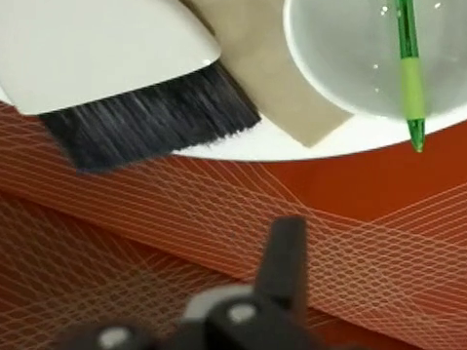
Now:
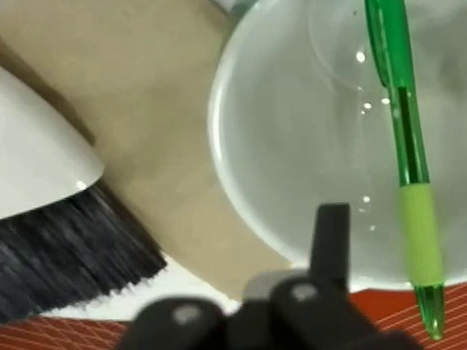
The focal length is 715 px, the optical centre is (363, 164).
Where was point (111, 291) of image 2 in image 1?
[226, 136]
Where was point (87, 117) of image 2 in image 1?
[210, 17]
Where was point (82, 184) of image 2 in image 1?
[207, 61]
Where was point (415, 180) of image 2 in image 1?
[410, 55]
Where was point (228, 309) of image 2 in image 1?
[302, 153]
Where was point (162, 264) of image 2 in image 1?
[258, 119]
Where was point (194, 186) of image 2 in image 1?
[278, 65]
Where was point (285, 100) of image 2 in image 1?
[333, 6]
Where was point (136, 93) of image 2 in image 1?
[240, 2]
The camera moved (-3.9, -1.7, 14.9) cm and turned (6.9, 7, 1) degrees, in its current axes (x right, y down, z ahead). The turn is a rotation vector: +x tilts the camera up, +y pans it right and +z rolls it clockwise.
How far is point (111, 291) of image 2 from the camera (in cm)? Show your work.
Match in image 1: (226, 136)
Lens distortion: small
With the camera's turn undone = (226, 136) rotated by (-6.9, -7, -1) degrees = (132, 226)
Parallax in y = 226 − 291 = -65 px
Pixels from centre = 226 − 164 = 62 px
Depth = (focal length × move down − pixels from centre × move ahead) / parallax = (715 × (-1.7) − 62 × 14.9) / (-65) = (-1215.5 − 923.8) / (-65) = -2139.3 / (-65) = 32.9 cm
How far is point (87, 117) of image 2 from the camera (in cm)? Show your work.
Match in image 1: (210, 17)
Lens distortion: small
With the camera's turn undone = (210, 17) rotated by (-6.9, -7, -1) degrees = (117, 105)
Parallax in x = 117 − 87 = 30 px
Pixels from centre = 117 − 363 = -246 px
Depth = (focal length × move right − pixels from centre × move ahead) / parallax = (715 × (-3.9) − (-246) × 14.9) / 30 = (-2788.5 − (-3665.4)) / 30 = 876.9 / 30 = 29.2 cm
